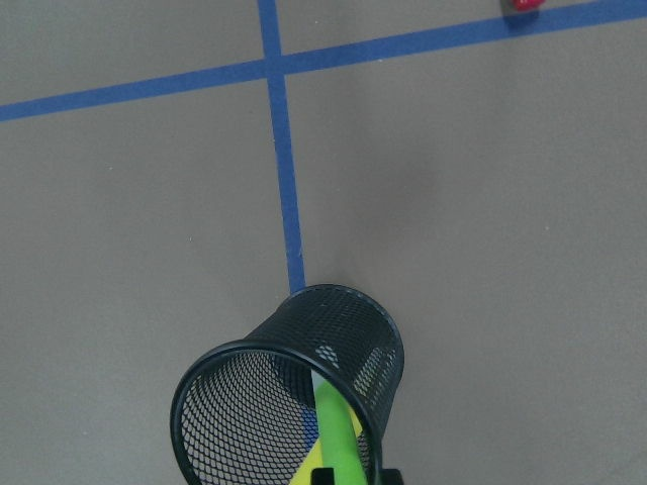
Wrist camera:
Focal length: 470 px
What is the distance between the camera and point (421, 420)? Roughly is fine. 11 inches
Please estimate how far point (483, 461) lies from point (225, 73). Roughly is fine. 10 inches
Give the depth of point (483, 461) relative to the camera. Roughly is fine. 10 inches
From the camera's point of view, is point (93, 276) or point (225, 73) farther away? point (93, 276)
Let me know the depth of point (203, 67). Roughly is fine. 10 inches
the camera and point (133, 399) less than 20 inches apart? yes
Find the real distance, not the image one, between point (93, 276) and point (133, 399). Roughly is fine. 4 inches
